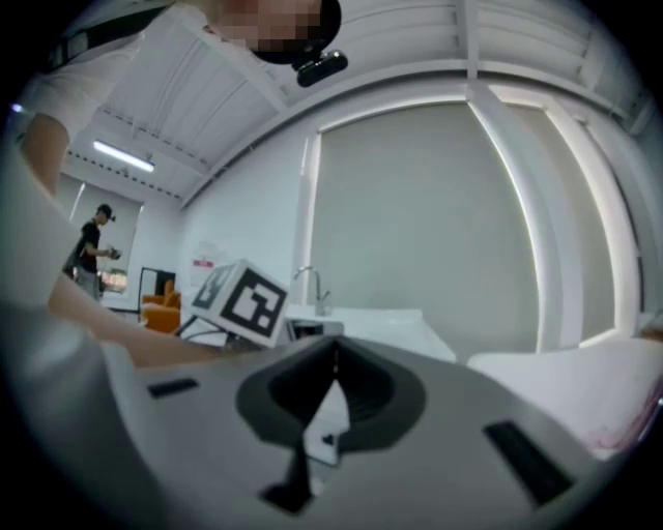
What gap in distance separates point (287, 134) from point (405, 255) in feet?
5.691

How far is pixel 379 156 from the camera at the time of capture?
1.070 meters

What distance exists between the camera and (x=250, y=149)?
5.740 ft

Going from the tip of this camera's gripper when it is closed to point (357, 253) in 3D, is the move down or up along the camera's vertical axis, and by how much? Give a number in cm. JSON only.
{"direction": "up", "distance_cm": 10.8}

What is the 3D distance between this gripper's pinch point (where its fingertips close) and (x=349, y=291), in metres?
0.915

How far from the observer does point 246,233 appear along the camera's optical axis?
1.330 metres

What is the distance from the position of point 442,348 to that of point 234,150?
2.773m

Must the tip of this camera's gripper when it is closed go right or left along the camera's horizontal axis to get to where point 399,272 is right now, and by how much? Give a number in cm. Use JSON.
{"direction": "right", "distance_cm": 39.7}

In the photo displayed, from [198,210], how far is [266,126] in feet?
6.720

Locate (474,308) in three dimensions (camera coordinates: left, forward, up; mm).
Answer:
(-776, 669, -263)

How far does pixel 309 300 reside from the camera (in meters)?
1.098

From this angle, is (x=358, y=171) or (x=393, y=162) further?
(x=358, y=171)

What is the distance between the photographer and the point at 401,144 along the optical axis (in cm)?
100.5

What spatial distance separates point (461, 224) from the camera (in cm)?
76.5

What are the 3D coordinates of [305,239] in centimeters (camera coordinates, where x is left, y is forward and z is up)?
(21.5, 115.5, 16.3)

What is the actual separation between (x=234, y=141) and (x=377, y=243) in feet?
8.126

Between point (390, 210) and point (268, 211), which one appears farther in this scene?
point (268, 211)

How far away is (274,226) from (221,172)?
2.138 m

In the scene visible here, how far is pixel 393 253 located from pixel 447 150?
0.883 m

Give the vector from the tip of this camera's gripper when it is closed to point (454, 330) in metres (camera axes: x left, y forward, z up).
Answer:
(-0.674, 0.594, -0.332)

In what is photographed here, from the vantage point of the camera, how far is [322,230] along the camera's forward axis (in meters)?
1.177

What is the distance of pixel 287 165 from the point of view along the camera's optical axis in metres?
1.259

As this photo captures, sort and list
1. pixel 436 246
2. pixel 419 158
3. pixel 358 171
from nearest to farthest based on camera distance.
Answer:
pixel 436 246, pixel 419 158, pixel 358 171

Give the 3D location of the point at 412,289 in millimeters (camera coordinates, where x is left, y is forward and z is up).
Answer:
(-456, 841, -162)

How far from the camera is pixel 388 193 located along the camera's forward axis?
0.996 metres

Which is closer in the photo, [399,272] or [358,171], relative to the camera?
[399,272]

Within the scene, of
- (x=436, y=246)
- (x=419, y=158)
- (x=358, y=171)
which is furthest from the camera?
(x=358, y=171)
